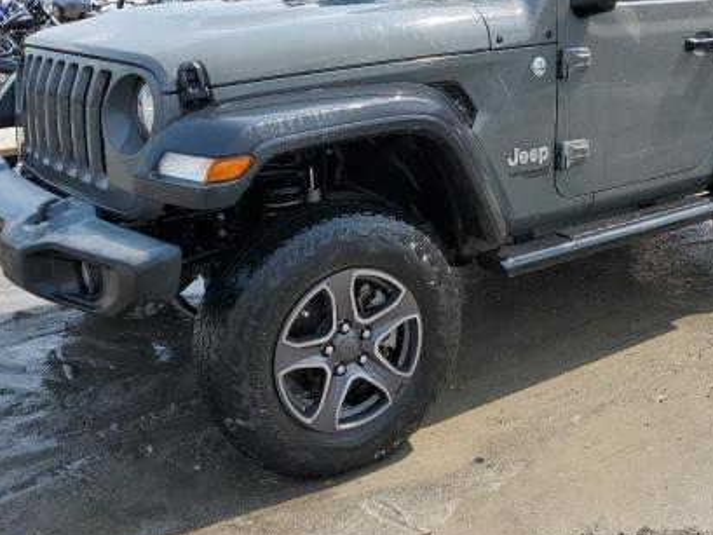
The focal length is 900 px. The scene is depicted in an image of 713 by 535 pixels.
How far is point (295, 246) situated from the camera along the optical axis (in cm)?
280

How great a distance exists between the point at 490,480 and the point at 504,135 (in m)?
1.23

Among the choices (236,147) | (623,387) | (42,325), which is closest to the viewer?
(236,147)

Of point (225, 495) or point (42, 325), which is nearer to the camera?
point (225, 495)

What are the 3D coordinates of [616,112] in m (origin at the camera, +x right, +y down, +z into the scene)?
(1.07, -0.64, 3.63)

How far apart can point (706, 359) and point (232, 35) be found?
2513 millimetres

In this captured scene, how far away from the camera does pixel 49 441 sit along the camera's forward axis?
3.34 meters

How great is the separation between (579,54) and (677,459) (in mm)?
1543

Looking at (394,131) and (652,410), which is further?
(652,410)

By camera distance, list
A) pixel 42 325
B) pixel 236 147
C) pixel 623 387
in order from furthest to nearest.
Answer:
pixel 42 325, pixel 623 387, pixel 236 147

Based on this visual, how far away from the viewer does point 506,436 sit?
132 inches

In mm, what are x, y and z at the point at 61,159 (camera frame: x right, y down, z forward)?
(-1053, -388, 3239)

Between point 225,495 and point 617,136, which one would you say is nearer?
point 225,495

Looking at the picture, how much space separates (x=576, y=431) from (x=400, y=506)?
821mm

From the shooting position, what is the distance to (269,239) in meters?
2.83

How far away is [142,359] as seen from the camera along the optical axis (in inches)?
157

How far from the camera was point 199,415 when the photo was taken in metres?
3.50

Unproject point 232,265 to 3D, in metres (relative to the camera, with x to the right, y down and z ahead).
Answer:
(-0.39, -0.01, 2.82)

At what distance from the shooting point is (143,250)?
8.55ft

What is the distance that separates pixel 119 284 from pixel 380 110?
0.96 meters

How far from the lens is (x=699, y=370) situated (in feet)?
12.6

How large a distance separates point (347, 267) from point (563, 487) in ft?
3.37

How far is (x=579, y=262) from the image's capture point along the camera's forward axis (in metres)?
5.21
